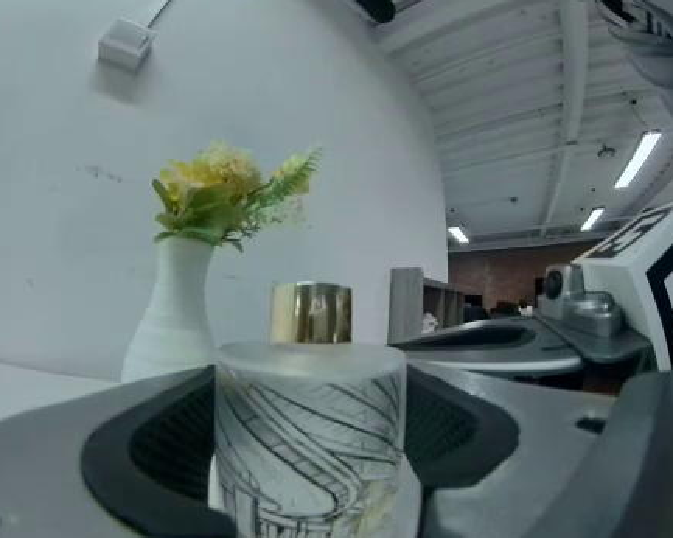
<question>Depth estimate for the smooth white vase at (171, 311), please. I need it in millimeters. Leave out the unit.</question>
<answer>160</answer>
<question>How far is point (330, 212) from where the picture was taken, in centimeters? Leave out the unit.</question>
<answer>60.2</answer>
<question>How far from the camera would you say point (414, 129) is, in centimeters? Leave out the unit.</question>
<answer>119.4</answer>
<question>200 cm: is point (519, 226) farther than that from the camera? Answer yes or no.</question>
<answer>yes</answer>
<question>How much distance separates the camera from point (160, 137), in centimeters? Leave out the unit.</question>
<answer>29.1</answer>
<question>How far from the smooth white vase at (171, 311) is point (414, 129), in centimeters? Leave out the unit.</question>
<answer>144.5</answer>
